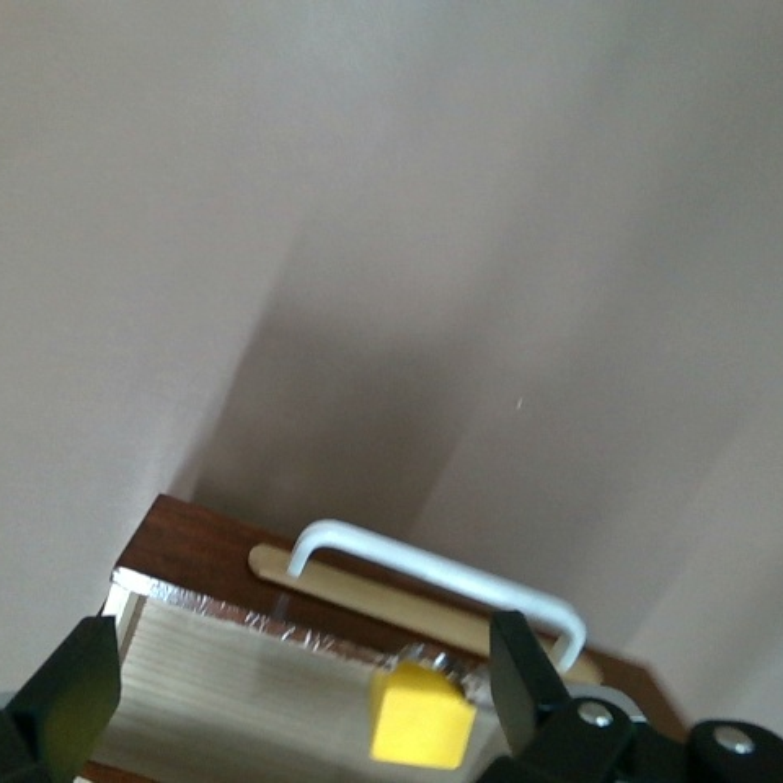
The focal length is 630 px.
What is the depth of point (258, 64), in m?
0.383
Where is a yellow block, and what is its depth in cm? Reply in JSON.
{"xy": [421, 716], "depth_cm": 32.5}
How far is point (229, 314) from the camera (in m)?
0.432
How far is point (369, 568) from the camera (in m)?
0.374
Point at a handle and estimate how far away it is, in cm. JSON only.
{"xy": [328, 534], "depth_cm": 32.4}
